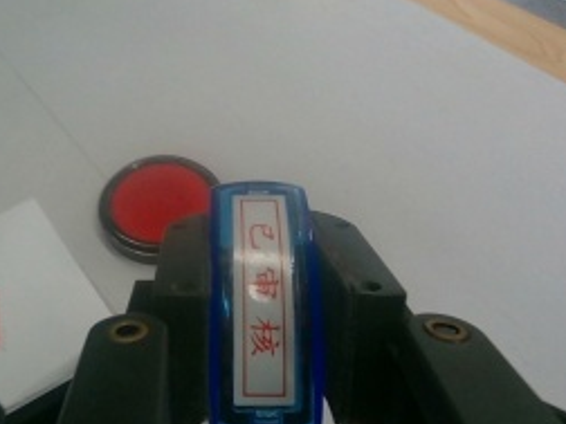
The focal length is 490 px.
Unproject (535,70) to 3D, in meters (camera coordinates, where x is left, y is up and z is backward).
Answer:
(-0.180, 0.102, -0.383)

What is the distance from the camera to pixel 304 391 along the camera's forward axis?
0.270 ft

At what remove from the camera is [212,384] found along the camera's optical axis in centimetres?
8.0

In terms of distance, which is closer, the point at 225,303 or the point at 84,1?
the point at 225,303

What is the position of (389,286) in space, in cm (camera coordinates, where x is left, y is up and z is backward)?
(-1.6, -1.1, -7.8)

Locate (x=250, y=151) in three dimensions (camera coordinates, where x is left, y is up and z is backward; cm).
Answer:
(2.1, 3.8, -30.9)

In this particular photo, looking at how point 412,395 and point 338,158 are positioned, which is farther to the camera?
point 338,158

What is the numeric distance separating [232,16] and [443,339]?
1.242ft

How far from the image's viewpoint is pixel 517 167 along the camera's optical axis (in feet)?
1.050

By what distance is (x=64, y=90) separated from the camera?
330mm

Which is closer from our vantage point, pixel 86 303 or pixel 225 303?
pixel 225 303

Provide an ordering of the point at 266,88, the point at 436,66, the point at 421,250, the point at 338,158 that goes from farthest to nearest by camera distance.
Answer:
the point at 436,66 > the point at 266,88 > the point at 338,158 > the point at 421,250

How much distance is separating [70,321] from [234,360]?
0.580 ft

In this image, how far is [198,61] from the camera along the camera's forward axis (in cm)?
36.2

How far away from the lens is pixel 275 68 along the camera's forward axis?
14.32 inches

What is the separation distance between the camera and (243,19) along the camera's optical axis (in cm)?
40.0

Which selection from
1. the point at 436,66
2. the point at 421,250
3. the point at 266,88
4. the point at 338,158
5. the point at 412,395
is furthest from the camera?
the point at 436,66

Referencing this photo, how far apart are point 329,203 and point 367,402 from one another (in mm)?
214

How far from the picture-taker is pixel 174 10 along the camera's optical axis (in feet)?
1.312

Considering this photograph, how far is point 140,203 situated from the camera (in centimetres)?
26.1

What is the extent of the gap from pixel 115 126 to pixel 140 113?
0.020m

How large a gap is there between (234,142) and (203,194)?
0.058 meters
